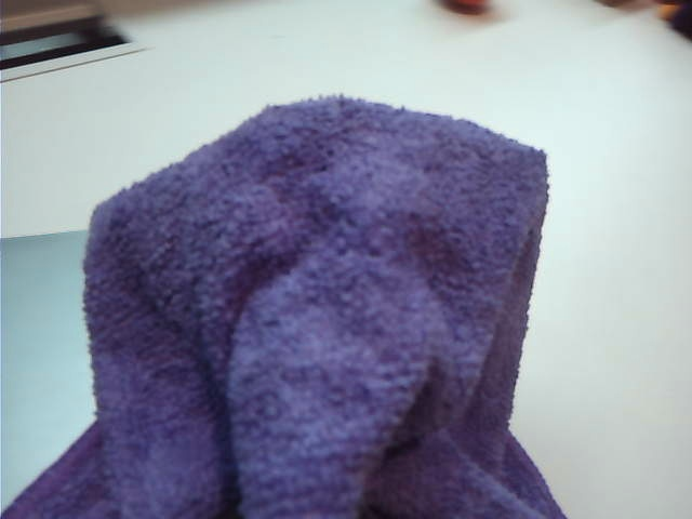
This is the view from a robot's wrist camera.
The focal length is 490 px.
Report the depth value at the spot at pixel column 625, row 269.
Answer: 318 mm
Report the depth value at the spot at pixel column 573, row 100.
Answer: 455 mm
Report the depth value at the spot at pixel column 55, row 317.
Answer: 228 mm
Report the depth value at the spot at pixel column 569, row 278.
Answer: 308 mm
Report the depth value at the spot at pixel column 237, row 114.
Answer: 384 mm
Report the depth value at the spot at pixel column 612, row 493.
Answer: 224 mm
